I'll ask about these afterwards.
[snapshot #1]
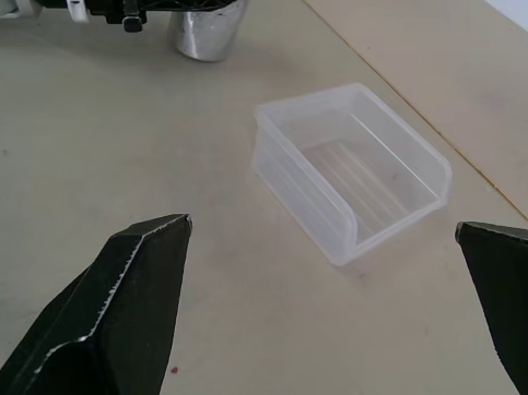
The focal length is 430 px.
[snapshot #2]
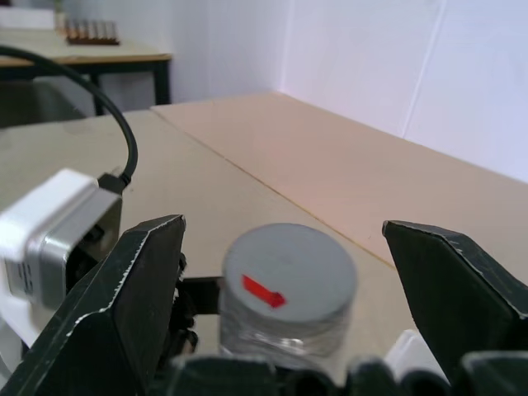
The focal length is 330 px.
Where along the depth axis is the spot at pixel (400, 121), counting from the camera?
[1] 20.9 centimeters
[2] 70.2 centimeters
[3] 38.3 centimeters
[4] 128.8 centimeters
2
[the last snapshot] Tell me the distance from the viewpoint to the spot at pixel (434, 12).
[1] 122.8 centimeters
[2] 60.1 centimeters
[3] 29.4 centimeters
2
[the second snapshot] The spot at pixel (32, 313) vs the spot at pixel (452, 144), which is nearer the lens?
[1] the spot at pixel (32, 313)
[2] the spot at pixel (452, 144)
1
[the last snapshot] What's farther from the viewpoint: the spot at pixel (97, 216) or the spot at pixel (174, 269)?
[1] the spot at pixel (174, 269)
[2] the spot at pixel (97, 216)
2
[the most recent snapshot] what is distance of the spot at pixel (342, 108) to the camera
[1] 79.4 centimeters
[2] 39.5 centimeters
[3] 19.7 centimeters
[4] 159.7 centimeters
1
